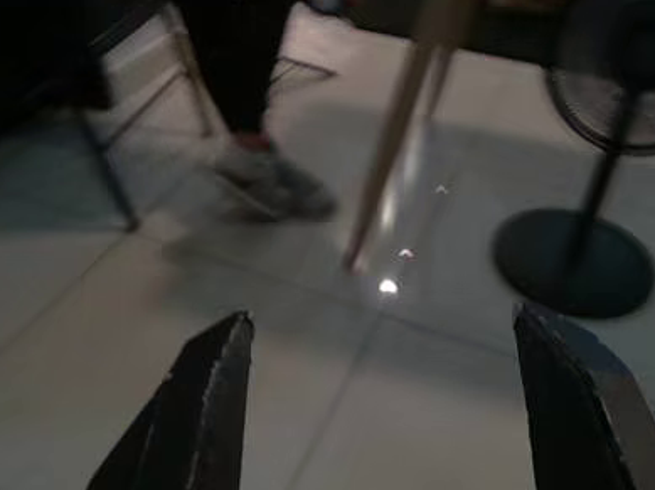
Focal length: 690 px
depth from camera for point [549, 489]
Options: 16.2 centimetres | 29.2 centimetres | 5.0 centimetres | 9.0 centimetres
9.0 centimetres
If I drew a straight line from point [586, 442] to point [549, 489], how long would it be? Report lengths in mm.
12 millimetres
